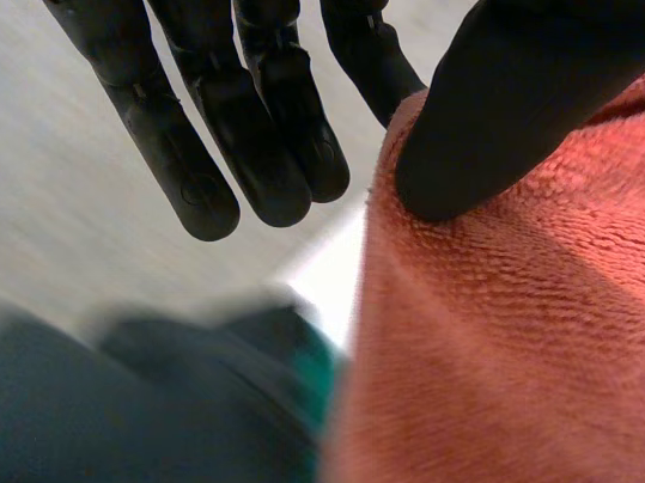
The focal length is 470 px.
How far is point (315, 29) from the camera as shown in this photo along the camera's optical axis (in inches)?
24.66

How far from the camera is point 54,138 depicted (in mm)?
511

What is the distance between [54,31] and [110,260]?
10.05 inches

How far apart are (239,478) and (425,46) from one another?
0.684 meters

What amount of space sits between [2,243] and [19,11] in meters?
0.244

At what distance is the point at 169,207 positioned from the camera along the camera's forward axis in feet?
1.846

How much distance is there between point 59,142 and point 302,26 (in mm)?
333

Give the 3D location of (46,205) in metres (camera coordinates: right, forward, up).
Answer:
(-0.298, 0.511, 0.040)

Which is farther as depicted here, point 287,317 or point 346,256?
point 346,256

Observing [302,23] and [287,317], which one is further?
[302,23]

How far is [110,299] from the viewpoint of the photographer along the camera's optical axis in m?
0.542

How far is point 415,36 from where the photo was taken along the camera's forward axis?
692mm

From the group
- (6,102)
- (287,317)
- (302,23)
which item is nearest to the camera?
(287,317)

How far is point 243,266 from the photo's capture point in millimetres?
603

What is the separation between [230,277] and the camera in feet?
1.961

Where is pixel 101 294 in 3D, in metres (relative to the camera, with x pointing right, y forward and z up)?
(-0.251, 0.538, -0.060)

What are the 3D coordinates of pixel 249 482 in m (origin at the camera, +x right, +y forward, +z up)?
(-0.025, 0.161, -0.082)

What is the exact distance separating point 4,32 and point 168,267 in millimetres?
298

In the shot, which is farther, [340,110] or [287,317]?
[340,110]

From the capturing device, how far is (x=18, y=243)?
0.503m

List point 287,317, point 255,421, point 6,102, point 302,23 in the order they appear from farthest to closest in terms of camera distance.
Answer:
point 302,23 → point 6,102 → point 287,317 → point 255,421

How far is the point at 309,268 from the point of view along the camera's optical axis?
613 millimetres

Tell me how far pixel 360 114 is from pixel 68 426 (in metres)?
0.575
